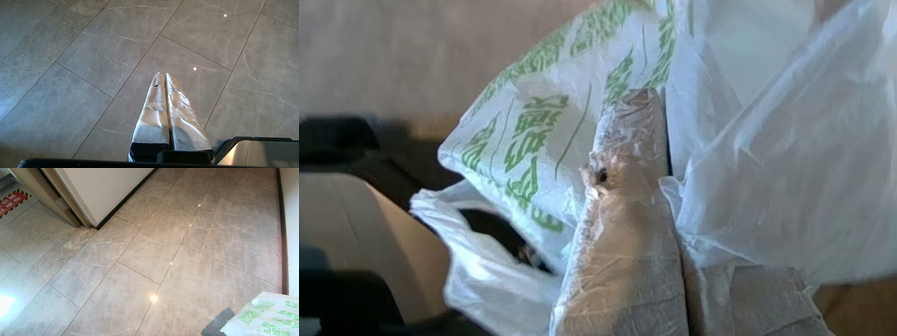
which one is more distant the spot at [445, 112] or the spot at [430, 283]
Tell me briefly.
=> My answer is the spot at [445, 112].
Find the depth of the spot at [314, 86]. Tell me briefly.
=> 71.4 cm.
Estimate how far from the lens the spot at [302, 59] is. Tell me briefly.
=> It's about 70.6 cm away.
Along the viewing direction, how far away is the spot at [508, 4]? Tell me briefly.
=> Estimated at 68.1 cm.
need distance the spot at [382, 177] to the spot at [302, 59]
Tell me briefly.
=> About 31.0 cm.
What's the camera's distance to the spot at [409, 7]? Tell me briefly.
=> Close to 68.6 cm.
